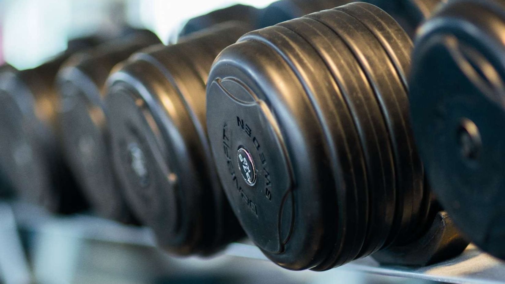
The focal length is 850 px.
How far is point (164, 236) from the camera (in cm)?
90.1
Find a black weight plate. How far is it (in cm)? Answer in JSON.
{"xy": [362, 123], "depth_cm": 68.7}
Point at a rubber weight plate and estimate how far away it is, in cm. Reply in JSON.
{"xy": [314, 139], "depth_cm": 67.7}
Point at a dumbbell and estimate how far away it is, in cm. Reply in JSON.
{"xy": [171, 143], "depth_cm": 83.7}
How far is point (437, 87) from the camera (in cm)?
61.6
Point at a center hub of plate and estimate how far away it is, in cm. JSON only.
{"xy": [139, 164], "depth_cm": 89.5}
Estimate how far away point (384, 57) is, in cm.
70.6
